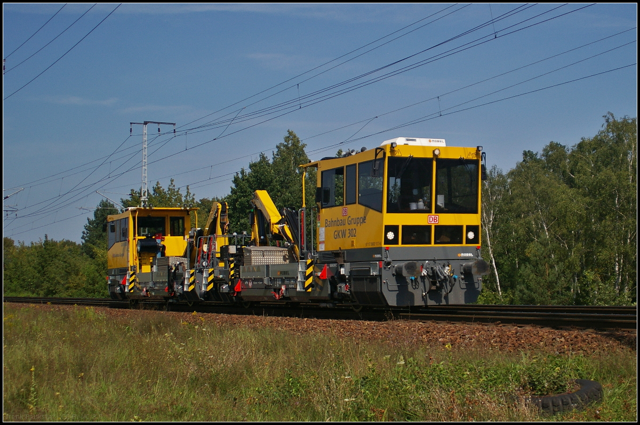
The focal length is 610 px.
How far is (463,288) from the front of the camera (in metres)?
13.4

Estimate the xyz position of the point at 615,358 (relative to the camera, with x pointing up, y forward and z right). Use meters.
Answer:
(-1.76, 7.35, 3.55)

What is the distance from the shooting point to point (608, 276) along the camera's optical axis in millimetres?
37656

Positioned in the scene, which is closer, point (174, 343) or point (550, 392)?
point (550, 392)

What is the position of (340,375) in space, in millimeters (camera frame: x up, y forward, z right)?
(-1816, 6824, 230)

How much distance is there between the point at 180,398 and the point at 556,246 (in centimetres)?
3730

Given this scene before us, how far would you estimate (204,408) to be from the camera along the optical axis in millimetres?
6359

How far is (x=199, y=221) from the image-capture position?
47750 millimetres

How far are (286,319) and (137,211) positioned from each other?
35.6 ft

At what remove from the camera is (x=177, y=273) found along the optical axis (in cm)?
2106

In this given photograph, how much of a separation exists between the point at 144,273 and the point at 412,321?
43.7 feet

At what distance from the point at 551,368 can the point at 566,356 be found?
1.70m

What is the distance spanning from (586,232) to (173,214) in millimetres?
26822

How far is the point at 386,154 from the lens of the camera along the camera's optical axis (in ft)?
42.5

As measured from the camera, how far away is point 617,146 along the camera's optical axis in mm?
40719

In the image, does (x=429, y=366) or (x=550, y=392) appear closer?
(x=550, y=392)

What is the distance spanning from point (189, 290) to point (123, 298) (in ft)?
17.6

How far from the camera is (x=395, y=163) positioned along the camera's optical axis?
13.0 metres

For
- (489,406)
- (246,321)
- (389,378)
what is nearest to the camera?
(489,406)

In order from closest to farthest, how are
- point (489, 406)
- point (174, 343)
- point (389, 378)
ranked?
point (489, 406)
point (389, 378)
point (174, 343)

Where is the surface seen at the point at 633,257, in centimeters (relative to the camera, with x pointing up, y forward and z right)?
(-251, 3441, 1766)

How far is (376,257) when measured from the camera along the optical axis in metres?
12.9

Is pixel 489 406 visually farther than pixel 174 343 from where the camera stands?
No
